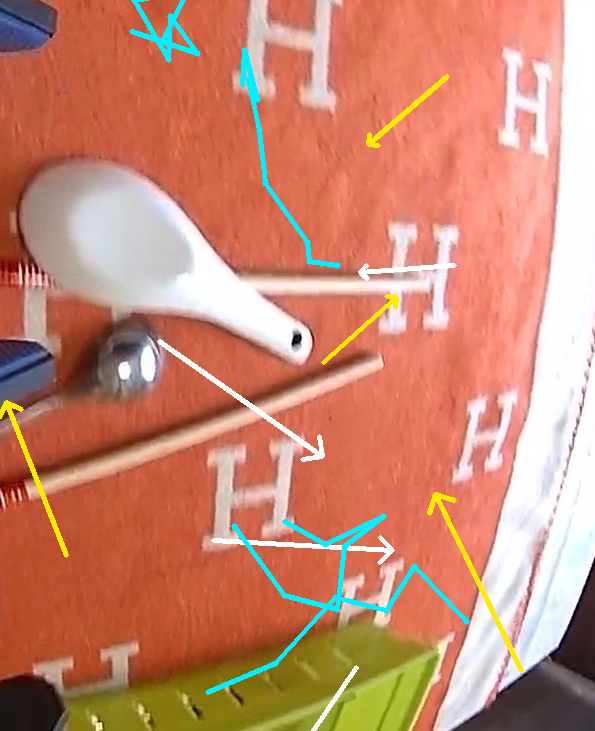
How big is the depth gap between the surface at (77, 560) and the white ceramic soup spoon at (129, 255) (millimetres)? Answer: Estimated 41mm.
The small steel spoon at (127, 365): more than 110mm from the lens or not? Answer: yes
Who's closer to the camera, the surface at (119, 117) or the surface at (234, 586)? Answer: The nearer one is the surface at (119, 117).
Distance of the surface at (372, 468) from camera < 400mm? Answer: yes
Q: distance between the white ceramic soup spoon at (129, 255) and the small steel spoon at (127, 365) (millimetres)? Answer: Looks like 39mm.
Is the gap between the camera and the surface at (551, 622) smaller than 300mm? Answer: no
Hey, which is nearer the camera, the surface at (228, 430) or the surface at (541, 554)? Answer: The surface at (228, 430) is in front.
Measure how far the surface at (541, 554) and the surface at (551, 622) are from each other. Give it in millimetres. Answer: About 132mm, straight-line.
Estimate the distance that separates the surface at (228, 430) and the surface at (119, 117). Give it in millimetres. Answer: I get 119mm.
